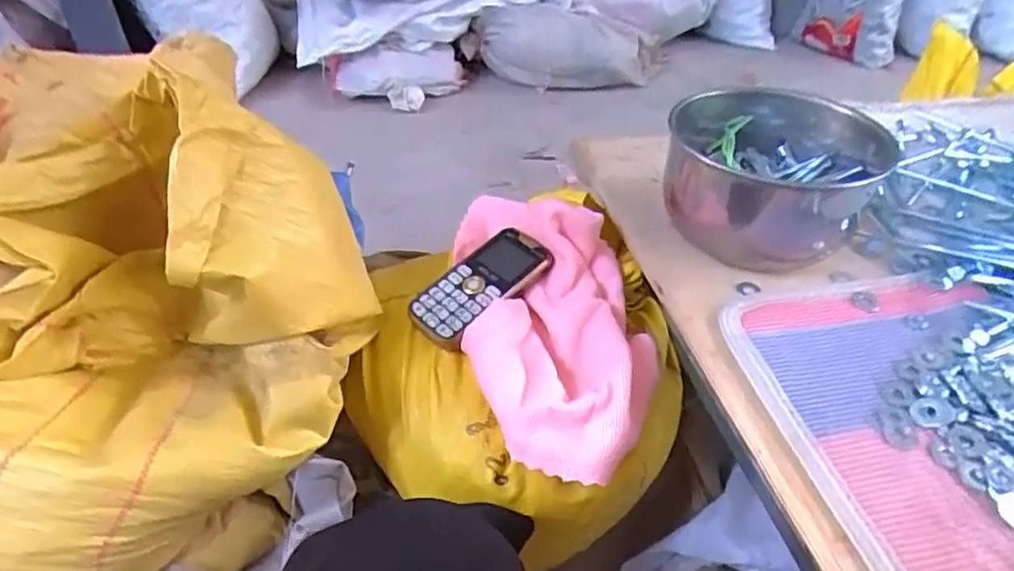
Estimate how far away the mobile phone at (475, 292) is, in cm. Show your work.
Edge pixels: (424, 335), (534, 238)
Actual size across the line of sight ≈ 12.4 cm
Size in pixels = √((534 - 424)² + (335 - 238)²) = 147 px
Focal length ≈ 610 px
Depth = focal length · actual size / size in pixels = 610 · 12.4 / 147 = 51.5 cm
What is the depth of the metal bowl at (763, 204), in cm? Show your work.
Edge pixels: (666, 159), (900, 159)
Actual size across the line of sight ≈ 19.0 cm
Size in pixels = 900 - 666 = 234 px
Depth = focal length · actual size / size in pixels = 610 · 19.0 / 234 = 49.5 cm
